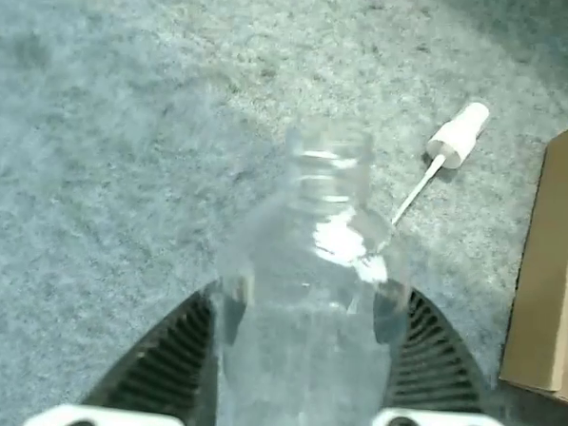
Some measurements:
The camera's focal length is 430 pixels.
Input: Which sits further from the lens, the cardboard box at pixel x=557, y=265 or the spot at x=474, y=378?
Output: cardboard box at pixel x=557, y=265
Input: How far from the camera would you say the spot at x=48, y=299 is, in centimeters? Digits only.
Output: 21.6
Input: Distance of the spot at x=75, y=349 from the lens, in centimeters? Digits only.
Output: 21.3
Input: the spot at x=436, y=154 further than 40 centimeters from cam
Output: no
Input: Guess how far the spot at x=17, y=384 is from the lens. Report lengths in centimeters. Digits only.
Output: 20.7
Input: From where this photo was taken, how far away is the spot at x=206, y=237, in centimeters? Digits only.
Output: 23.1
